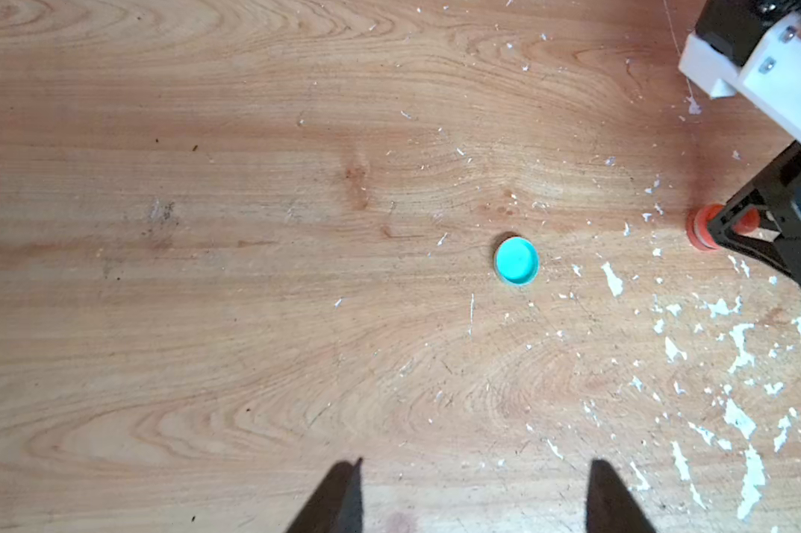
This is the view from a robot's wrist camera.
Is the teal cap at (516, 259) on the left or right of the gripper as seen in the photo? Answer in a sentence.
The lateral correction needed for the teal cap at (516, 259) is to the right.
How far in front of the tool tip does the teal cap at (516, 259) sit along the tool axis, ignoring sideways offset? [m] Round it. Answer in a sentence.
The forward offset of the teal cap at (516, 259) from the gripper's fingertips along the approach axis is 0.19 meters.
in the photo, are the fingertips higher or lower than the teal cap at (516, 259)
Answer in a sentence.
In the photo, the fingertips appear lower than the teal cap at (516, 259).
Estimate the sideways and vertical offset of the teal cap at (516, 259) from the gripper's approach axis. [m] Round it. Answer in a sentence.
The alignment correction needed for the teal cap at (516, 259) in the gripper's own frame is 0.03 meters right and 0.07 meters down.
